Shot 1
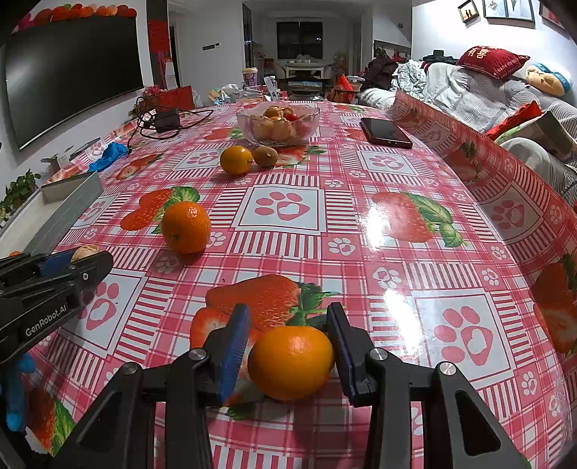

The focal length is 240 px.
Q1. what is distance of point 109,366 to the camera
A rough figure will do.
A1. Approx. 0.09 meters.

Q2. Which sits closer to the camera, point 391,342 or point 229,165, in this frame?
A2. Point 391,342.

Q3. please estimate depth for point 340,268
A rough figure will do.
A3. Approx. 0.15 meters.

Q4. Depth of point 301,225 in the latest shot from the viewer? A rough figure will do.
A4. Approx. 0.19 meters.

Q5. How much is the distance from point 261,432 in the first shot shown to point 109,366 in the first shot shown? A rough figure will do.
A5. Approx. 0.10 meters.

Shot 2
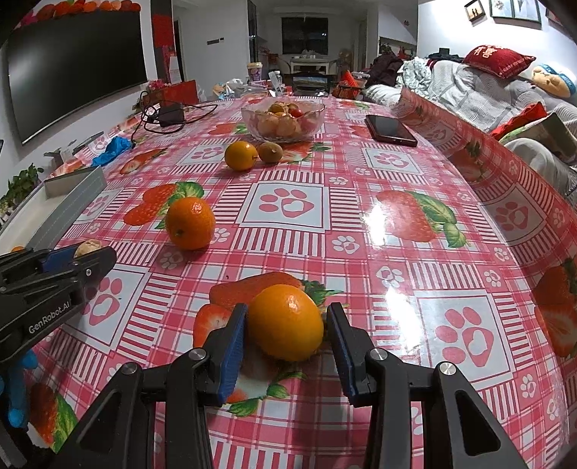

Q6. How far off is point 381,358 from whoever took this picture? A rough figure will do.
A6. Approx. 0.07 meters.

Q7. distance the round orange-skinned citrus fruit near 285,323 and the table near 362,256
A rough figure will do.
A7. Approx. 0.08 meters.

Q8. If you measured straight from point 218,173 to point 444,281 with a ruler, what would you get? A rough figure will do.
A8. Approx. 0.25 meters.

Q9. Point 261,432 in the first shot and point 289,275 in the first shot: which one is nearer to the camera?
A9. Point 261,432 in the first shot.

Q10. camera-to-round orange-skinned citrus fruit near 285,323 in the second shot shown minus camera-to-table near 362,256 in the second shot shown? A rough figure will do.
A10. Approx. -0.06 meters.

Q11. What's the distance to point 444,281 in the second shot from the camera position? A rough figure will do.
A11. Approx. 0.14 meters.

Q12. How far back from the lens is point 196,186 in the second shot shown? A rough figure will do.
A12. Approx. 0.24 meters.

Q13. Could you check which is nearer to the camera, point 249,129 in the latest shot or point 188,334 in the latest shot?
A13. Point 188,334 in the latest shot.

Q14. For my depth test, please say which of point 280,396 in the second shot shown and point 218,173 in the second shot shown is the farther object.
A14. Point 218,173 in the second shot shown.

